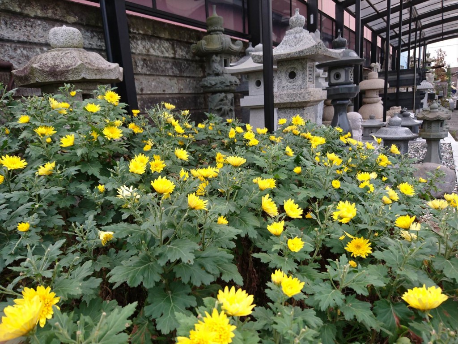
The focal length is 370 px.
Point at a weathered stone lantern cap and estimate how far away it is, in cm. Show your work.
Position in the image: (67, 62)
Edges: (12, 72), (118, 64)
Apparent size = √((118 − 12)² + (72 − 64)²) = 106 px
Physical size ≈ 53.4 cm
Depth = focal length × physical size ÷ apparent size = 370 × 53.4 ÷ 106 = 186.4 cm
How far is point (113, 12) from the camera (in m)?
2.476
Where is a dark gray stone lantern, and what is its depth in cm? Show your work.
Position in the image: (216, 66)
Edges: (213, 6), (223, 117)
Apparent size = √((223 − 213)² + (117 − 6)²) = 111 px
Physical size ≈ 102.1 cm
Depth = focal length × physical size ÷ apparent size = 370 × 102.1 ÷ 111 = 340.3 cm
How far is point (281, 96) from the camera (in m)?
2.888
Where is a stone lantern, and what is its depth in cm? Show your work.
Position in the image: (298, 70)
Edges: (296, 114), (298, 8)
Apparent size = √((298 − 296)² + (114 − 8)²) = 106 px
Physical size ≈ 81.1 cm
Depth = focal length × physical size ÷ apparent size = 370 × 81.1 ÷ 106 = 283.1 cm
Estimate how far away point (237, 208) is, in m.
1.215
